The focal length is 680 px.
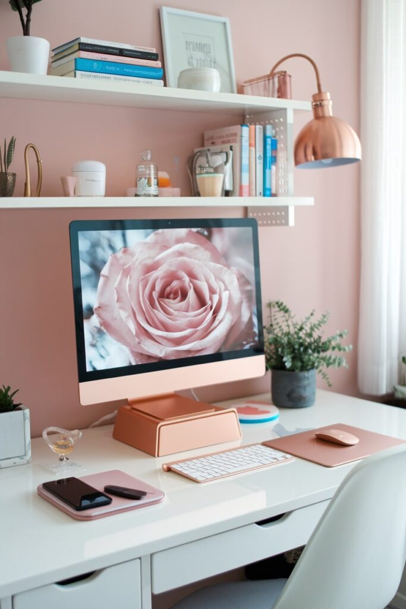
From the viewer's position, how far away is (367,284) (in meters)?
2.46

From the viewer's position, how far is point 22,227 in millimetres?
1776

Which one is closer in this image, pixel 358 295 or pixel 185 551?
pixel 185 551

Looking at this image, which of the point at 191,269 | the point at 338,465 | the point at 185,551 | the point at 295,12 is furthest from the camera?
the point at 295,12

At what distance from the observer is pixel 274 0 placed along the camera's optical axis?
221cm

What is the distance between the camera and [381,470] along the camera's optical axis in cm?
110

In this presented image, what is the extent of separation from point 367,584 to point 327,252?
143 cm

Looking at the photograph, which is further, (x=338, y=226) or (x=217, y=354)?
(x=338, y=226)

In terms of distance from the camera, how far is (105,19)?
73.5 inches

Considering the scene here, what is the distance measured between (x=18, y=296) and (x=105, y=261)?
0.29m

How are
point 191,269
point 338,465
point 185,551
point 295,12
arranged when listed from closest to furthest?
point 185,551 < point 338,465 < point 191,269 < point 295,12

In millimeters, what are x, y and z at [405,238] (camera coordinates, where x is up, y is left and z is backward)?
(240, -731, -2457)

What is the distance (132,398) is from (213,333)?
29 cm

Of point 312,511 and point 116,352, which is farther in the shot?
point 116,352

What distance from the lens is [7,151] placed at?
170cm

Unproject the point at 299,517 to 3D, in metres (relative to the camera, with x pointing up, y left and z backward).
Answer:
(-0.44, -0.20, -1.39)

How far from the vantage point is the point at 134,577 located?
119 cm

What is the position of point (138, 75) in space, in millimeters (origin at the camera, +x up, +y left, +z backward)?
(574, 162, -1701)

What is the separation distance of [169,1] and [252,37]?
1.06 ft

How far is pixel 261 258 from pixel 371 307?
19.3 inches

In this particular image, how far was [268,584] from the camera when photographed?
1.56 meters

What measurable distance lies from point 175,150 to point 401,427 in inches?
40.6

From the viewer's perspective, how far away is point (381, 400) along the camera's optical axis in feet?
8.49
